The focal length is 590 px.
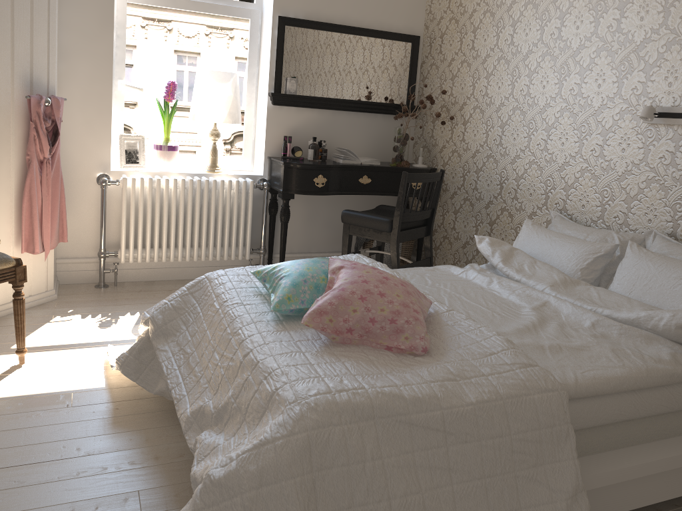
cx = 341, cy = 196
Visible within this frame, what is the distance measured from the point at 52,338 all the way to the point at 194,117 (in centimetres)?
157

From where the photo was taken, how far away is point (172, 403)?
2229 mm

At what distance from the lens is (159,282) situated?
3.71 meters

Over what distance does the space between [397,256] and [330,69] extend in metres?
1.46

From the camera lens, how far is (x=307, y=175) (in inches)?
142

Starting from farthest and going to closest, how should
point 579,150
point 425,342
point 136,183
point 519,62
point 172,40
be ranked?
point 172,40, point 136,183, point 519,62, point 579,150, point 425,342

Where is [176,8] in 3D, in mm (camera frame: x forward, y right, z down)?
(3782, -1061, -1207)

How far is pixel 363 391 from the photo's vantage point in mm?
1336

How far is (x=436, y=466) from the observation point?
1.31 m

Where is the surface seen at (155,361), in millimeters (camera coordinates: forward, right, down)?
(2184, -689, 615)

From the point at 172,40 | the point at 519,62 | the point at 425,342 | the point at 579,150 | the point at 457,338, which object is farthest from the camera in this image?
the point at 172,40

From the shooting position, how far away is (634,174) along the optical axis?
8.48 ft

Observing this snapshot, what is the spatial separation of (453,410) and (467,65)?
109 inches

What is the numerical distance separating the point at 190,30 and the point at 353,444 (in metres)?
3.21

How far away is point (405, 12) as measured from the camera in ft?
13.6

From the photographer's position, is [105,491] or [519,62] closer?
[105,491]

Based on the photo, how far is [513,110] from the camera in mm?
3320

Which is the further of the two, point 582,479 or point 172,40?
point 172,40

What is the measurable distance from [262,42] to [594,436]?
3190 millimetres

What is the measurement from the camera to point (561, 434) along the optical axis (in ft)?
4.64

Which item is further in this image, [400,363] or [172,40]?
[172,40]

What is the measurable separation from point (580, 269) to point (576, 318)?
465mm

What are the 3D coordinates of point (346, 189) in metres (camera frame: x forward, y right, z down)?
(3.76, 0.04, -0.04)
